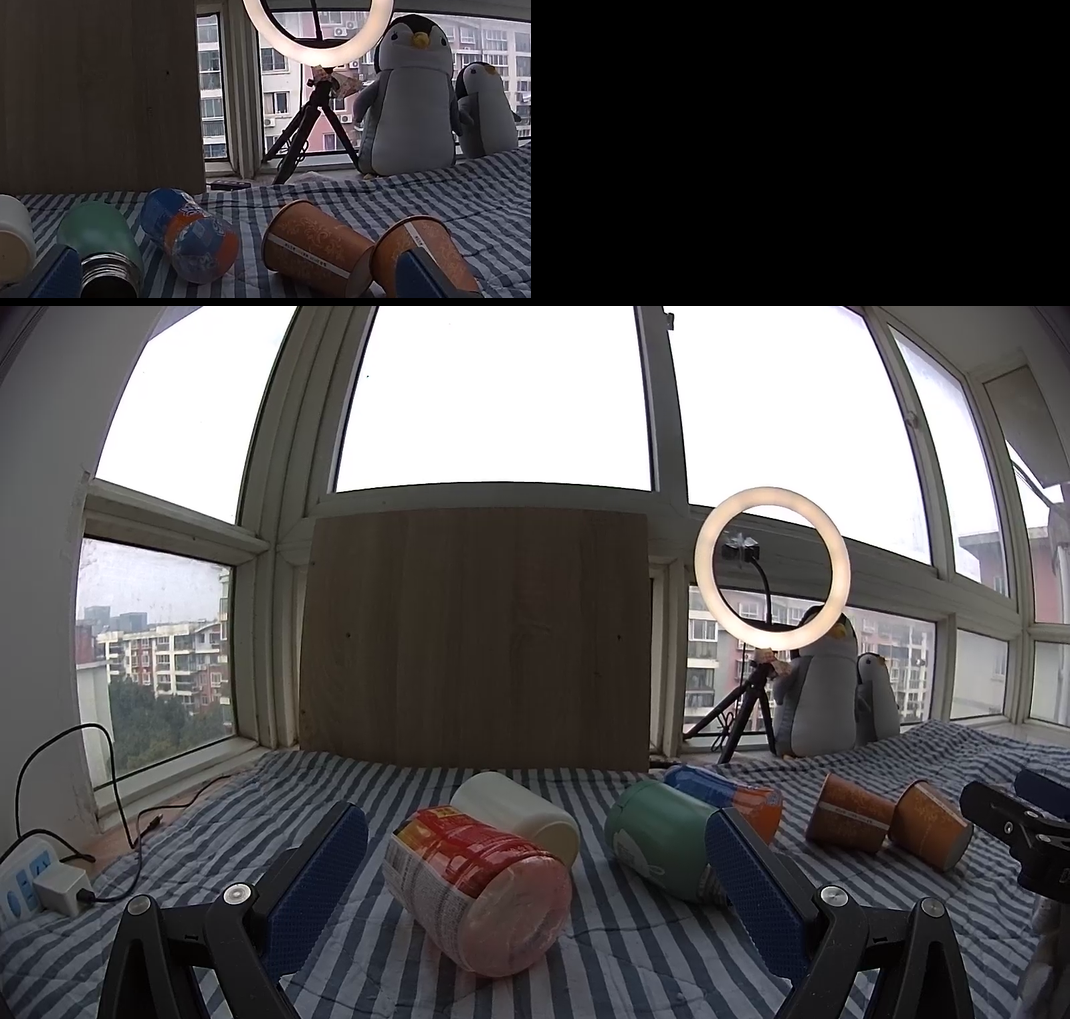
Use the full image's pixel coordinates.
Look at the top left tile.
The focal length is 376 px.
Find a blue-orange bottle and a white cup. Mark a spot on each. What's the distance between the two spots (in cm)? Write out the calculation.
Blue-orange bottle: at (189, 244), depth ≈ 30.9 cm
White cup: at (5, 247), depth ≈ 30.2 cm
Gap across the image ≈ 18.5 cm
Depth gap = 30.9 − 30.2 = 0.7 cm
Distance = √(gap across the image² + depth gap²) = √(18.5² + 0.7²) = 18.5 cm
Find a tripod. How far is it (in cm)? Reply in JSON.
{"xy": [317, 5], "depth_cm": 58.5}
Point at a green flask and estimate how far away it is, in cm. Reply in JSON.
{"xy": [104, 265], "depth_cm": 25.5}
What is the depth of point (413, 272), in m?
0.092
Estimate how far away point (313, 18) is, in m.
0.576
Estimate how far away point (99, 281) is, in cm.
24.6
